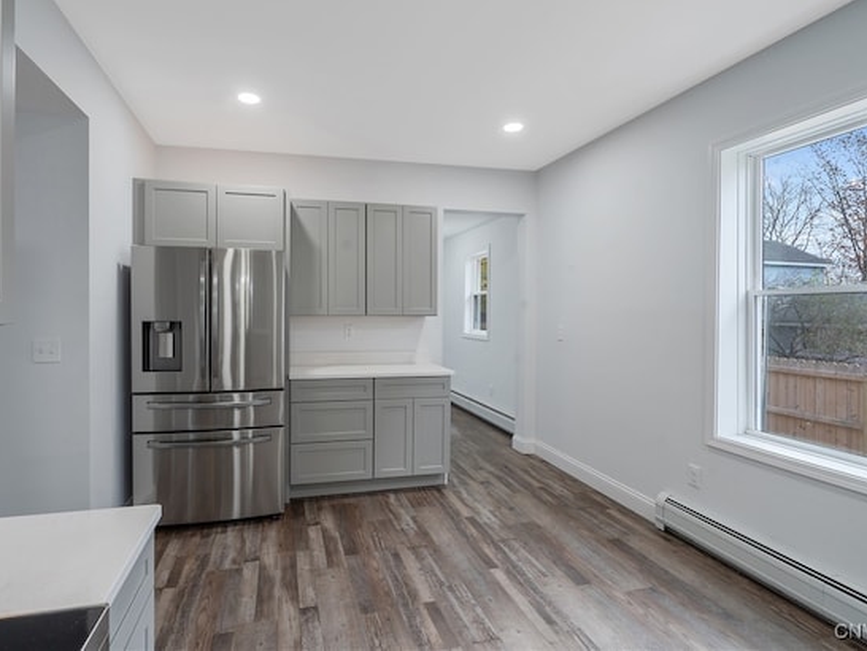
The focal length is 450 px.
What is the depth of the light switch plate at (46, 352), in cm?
222.5
